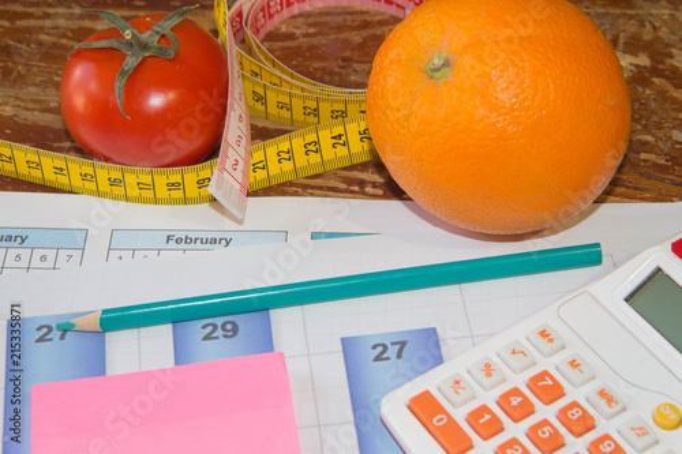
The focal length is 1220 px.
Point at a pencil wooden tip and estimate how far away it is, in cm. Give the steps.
Pixel: (83, 323)
Opposite edges: (57, 327), (98, 321)
Size in the image = √((98 − 57)² + (327 − 321)²) = 41 px
True size ≈ 1.3 cm
Depth = focal length × true size ÷ size in the image = 1220 × 1.3 ÷ 41 = 38.7 cm
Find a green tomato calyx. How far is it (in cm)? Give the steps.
Pixel: (137, 42)
Opposite edges: (70, 55), (198, 6)
Size in the image = √((198 − 70)² + (55 − 6)²) = 137 px
True size ≈ 4.8 cm
Depth = focal length × true size ÷ size in the image = 1220 × 4.8 ÷ 137 = 42.7 cm
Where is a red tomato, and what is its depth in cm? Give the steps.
Pixel: (147, 100)
Opposite edges: (62, 111), (227, 89)
Size in the image = √((227 − 62)² + (111 − 89)²) = 166 px
True size ≈ 5.9 cm
Depth = focal length × true size ÷ size in the image = 1220 × 5.9 ÷ 166 = 43.4 cm
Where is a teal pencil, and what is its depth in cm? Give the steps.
Pixel: (336, 288)
Opposite edges: (57, 325), (598, 251)
Size in the image = √((598 − 57)² + (325 − 251)²) = 546 px
True size ≈ 18.2 cm
Depth = focal length × true size ÷ size in the image = 1220 × 18.2 ÷ 546 = 40.7 cm
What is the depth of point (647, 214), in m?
0.429
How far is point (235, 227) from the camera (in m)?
0.431
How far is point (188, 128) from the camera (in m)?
0.433
